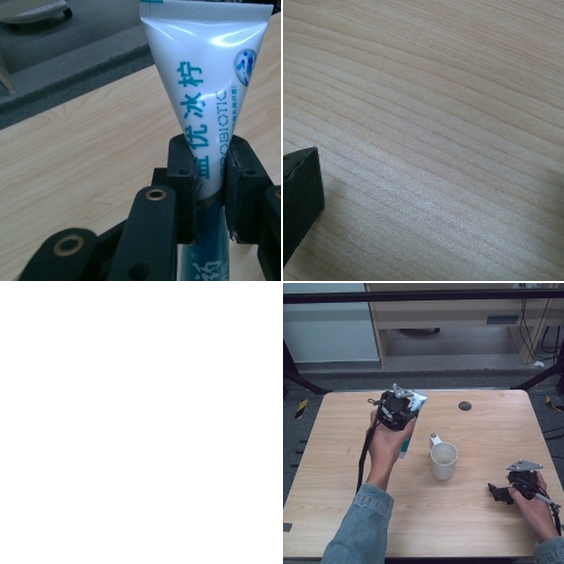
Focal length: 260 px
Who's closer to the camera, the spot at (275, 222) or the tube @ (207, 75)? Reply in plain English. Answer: The spot at (275, 222), by the look of it.
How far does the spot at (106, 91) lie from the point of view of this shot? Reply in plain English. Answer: Estimated at 41.1 cm.
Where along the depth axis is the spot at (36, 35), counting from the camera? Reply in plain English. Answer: It's roughly 169.1 cm from the lens.
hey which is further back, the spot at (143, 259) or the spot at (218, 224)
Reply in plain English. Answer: The farther one is the spot at (218, 224).
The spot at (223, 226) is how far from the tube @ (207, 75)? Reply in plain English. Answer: Close to 5.6 cm.
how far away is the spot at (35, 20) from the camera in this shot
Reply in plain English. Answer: Maybe 168.3 cm.
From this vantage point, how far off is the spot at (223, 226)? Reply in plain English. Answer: Roughly 9.3 cm.
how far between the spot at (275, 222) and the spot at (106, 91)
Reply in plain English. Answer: About 37.4 cm apart.
